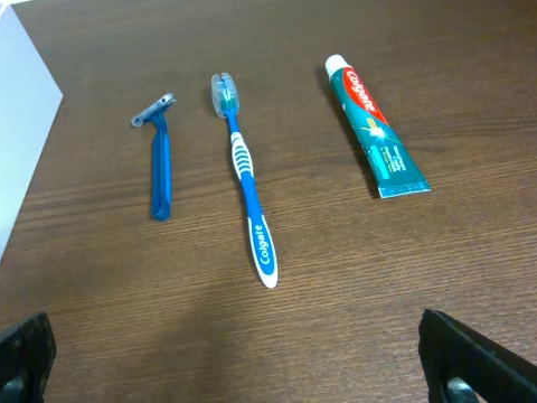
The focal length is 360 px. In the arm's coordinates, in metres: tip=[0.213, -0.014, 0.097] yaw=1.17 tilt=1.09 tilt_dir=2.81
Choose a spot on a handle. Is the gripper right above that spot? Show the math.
Handle: at (261, 240)
Where the gripper would land: below the picture
Gap right in the picture ≈ 0.008 m
Gap up in the picture ≈ 0.090 m
Picture right, in the arm's axes = (cos(yaw), sin(yaw)) = (cos(1.17), sin(1.17)) = (0.390, 0.921)
Picture up, in the arm's axes = (-sin(yaw), cos(yaw)) = (-0.921, 0.390)
Move = gap right × picture right + gap up × picture up = 0.008 × (0.390, 0.921) + 0.090 × (-0.921, 0.390) = (-0.080, 0.042) m
Goal = tip + move = (0.213, -0.014) + (-0.080, 0.042) = (0.133, 0.028) m
Length of the move = √((-0.080)² + 0.042²) = 0.090 m
Lined up (within 0.02 m)? 0.090 ≥ 0.02, so no
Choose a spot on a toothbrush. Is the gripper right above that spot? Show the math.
Toothbrush: at (224, 91)
Where the gripper would land: below the picture
Gap right in the picture ≈ -0.015 m
Gap up in the picture ≈ 0.228 m
Picture right, in the arm's axes = (cos(yaw), sin(yaw)) = (cos(1.17), sin(1.17)) = (0.390, 0.921)
Picture up, in the arm's axes = (-sin(yaw), cos(yaw)) = (-0.921, 0.390)
Move = gap right × picture right + gap up × picture up = -0.015 × (0.390, 0.921) + 0.228 × (-0.921, 0.390) = (-0.216, 0.075) m
Goal = tip + move = (0.213, -0.014) + (-0.216, 0.075) = (-0.003, 0.061) m
Length of the move = √((-0.216)² + 0.075²) = 0.229 m
Lined up (within 0.02 m)? 0.229 ≥ 0.02, so no
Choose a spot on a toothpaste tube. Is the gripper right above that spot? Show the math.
Toothpaste tube: at (398, 175)
Where the gripper would land: below the picture
Gap right in the picture ≈ 0.103 m
Gap up in the picture ≈ 0.133 m
Picture right, in the arm's axes = (cos(yaw), sin(yaw)) = (cos(1.17), sin(1.17)) = (0.390, 0.921)
Picture up, in the arm's axes = (-sin(yaw), cos(yaw)) = (-0.921, 0.390)
Move = gap right × picture right + gap up × picture up = 0.103 × (0.390, 0.921) + 0.133 × (-0.921, 0.390) = (-0.082, 0.147) m
Goal = tip + move = (0.213, -0.014) + (-0.082, 0.147) = (0.131, 0.133) m
Length of the move = √((-0.082)² + 0.147²) = 0.168 m
Lined up (within 0.02 m)? 0.168 ≥ 0.02, so no
